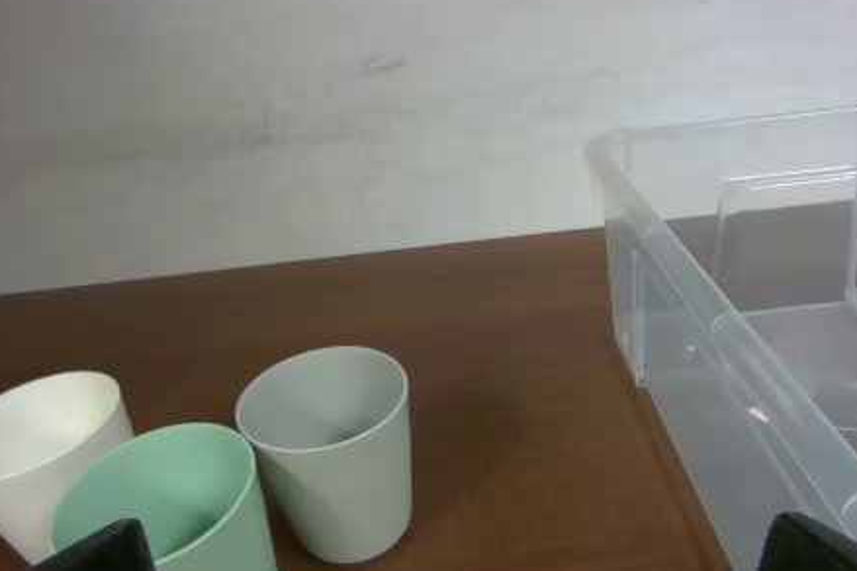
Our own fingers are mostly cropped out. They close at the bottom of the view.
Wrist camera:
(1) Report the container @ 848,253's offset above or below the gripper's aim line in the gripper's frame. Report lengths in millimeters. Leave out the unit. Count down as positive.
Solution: 75
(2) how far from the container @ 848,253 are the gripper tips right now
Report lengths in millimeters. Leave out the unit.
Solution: 442
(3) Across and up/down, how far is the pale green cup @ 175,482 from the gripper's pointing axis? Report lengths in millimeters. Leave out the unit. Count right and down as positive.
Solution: -130, 114
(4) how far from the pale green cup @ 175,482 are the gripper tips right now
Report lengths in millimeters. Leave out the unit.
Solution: 230
